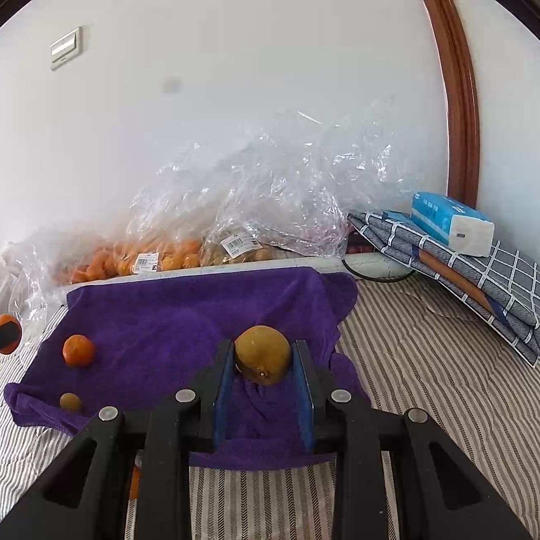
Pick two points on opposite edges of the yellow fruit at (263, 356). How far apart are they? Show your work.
True size: about 2.8 cm
Endpoints: (261, 325), (265, 384)
Size in the image = sqrt((265 - 261)^2 + (384 - 325)^2) = 59 px
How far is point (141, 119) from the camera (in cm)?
35.3
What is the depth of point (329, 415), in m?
0.07
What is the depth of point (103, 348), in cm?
26.0
